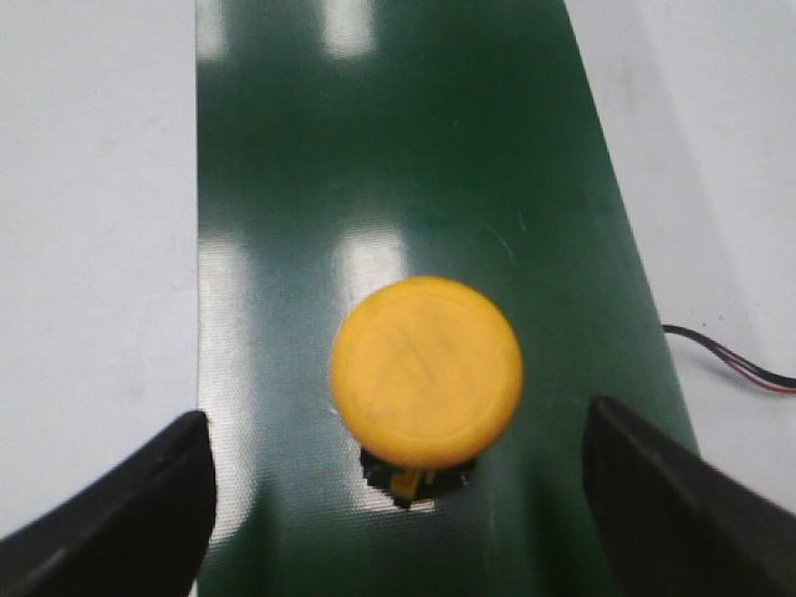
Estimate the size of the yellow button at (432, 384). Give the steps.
Physical size ≈ 2.6 cm
Endpoints: (384, 288), (469, 458)
Size in pixels = √((469 - 384)² + (458 - 288)²) = 190 px
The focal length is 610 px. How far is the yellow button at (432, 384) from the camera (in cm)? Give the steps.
Distance = focal length · physical size / size in pixels = 610 · 2.6 / 190 = 8.3 cm
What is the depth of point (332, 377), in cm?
8.5
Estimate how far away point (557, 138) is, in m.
0.224
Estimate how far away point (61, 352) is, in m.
0.269
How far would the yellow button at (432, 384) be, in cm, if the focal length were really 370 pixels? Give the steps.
Distance = focal length · physical size / size in pixels = 370 · 2.6 / 190 = 5.1 cm
